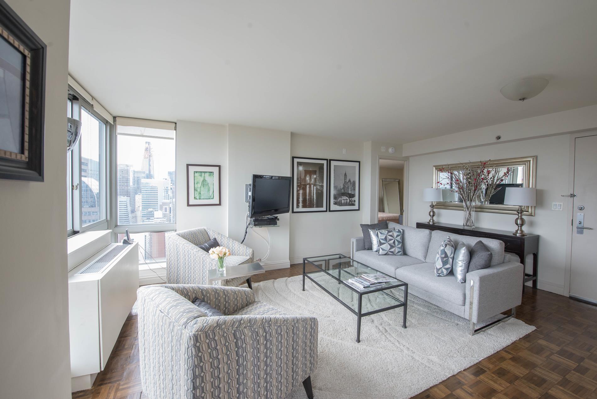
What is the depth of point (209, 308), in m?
1.508
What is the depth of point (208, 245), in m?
3.320
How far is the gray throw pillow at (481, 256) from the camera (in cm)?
257.8
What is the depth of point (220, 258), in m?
2.553
